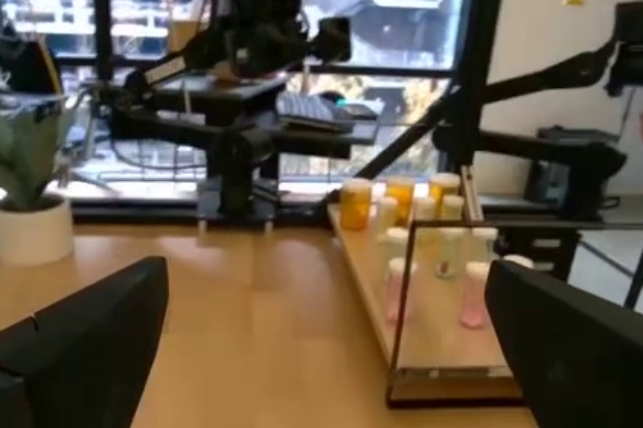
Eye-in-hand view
- the pink bottle at 473,317 horizontal side vs hand: right
- Up/down (gripper camera) from the gripper's centerline to the pink bottle at 473,317: down
- the pink bottle at 473,317 offset from the jaw tips along pointing direction: 0.323 m
